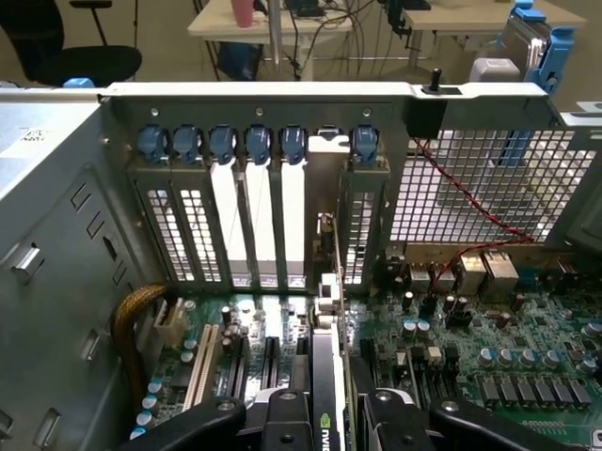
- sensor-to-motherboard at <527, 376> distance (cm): 22.7
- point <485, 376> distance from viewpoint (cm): 22.8
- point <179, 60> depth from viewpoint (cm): 275.5
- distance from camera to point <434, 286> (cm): 25.3
